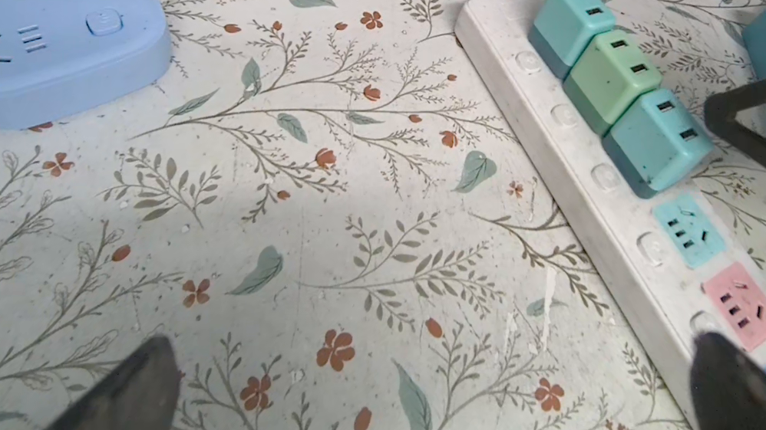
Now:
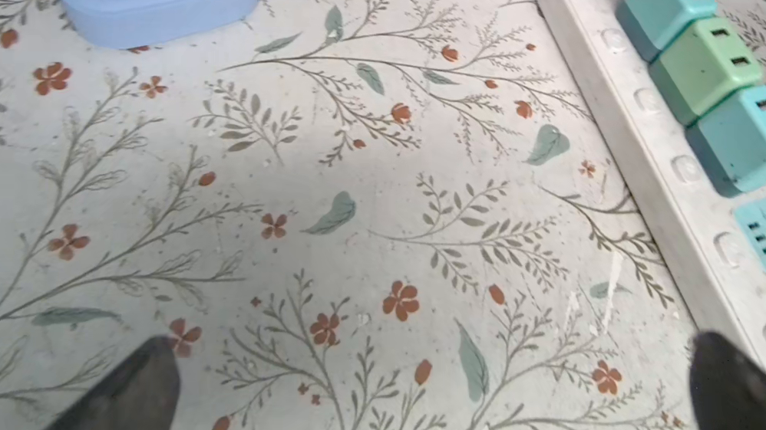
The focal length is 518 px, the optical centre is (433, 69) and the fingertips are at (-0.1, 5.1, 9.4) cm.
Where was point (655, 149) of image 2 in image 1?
[574, 161]
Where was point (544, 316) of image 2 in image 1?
[483, 343]
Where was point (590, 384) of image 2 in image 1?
[534, 404]
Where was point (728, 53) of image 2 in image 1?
[627, 62]
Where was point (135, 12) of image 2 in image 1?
[33, 89]
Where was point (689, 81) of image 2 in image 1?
[598, 93]
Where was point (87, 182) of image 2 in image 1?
out of view
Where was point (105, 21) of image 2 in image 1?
[1, 101]
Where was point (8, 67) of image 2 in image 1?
out of view
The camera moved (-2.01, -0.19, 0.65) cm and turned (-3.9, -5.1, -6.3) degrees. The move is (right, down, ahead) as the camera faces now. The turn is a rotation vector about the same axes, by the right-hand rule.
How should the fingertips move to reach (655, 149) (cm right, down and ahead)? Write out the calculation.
Same point in image 1: (574, 161)
Lens distortion: small
Without the rotation = (574, 161) rotated by (3.9, 5.1, 6.3) degrees = (614, 145)
Parallax in x = 614 - 655 = -41 px
Pixels from centre = 614 - 433 = 181 px
Depth = (focal length · move right - pixels from centre · move ahead) / parallax = (518 · (-2.01) - 181 · 0.65) / (-41) = (-1041.18 - 117.65) / (-41) = -1158.83 / (-41) = 28.3 cm
Right of the camera ≈ 12.1 cm
Down from the camera ≈ 4.1 cm
Offset = (right, down, depth) - fingertips = (12.1, 4.1, 28.3) - (-0.1, 5.1, 9.4) = (12.2, -1.0, 18.9) cm
Between the fingers? no
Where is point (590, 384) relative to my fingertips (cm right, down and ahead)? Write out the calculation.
Same point in image 1: (534, 404)
Lens distortion: small
Without the rotation = (534, 404) rotated by (3.9, 5.1, 6.3) degrees = (543, 373)
Parallax in x = 543 - 590 = -47 px
Pixels from centre = 543 - 433 = 110 px
Depth = (focal length · move right - pixels from centre · move ahead) / parallax = (518 · (-2.01) - 110 · 0.65) / (-47) = (-1041.18 - 71.5) / (-47) = -1112.68 / (-47) = 23.7 cm
Right of the camera ≈ 7.2 cm
Down from the camera ≈ 13.5 cm
Offset = (right, down, depth) - fingertips = (7.2, 13.5, 23.7) - (-0.1, 5.1, 9.4) = (7.3, 8.4, 14.3) cm
Between the fingers? no
